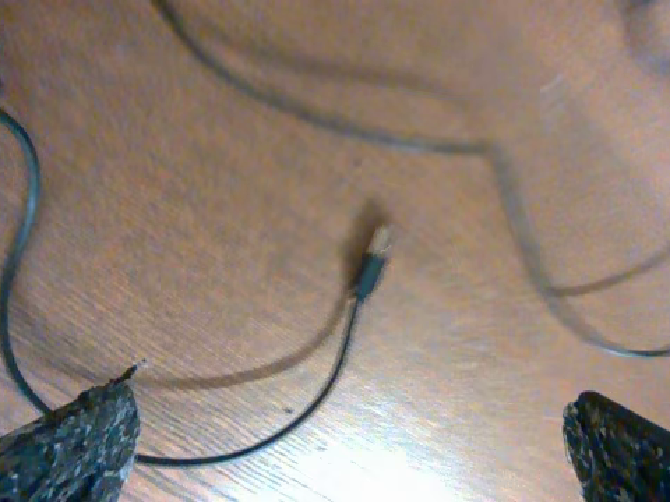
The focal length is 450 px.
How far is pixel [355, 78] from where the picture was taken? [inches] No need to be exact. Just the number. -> 8
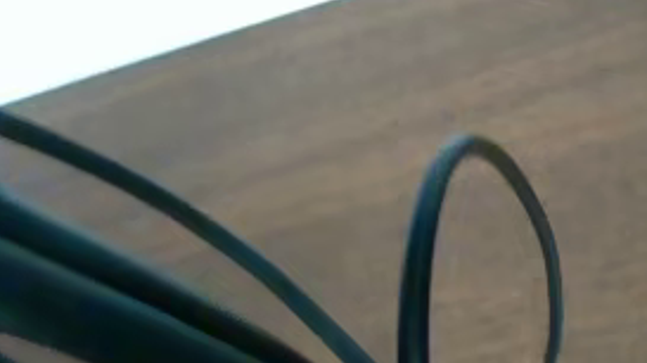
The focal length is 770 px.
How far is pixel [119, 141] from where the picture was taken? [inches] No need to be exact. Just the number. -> 19
